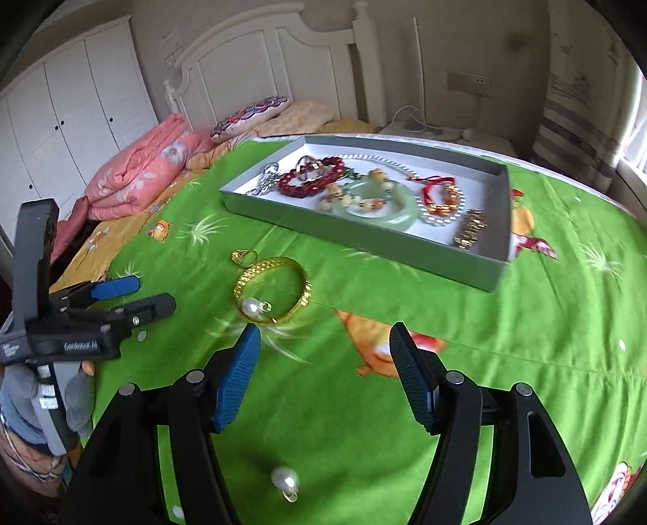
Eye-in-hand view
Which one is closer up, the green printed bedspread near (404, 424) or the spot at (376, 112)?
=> the green printed bedspread near (404, 424)
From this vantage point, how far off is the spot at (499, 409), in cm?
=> 5.6 centimeters
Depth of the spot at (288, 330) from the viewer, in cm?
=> 16.2 centimeters
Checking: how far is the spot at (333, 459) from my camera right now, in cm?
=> 10.2 centimeters
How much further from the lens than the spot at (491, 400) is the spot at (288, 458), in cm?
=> 4.4 centimeters
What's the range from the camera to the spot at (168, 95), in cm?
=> 124.4 centimeters
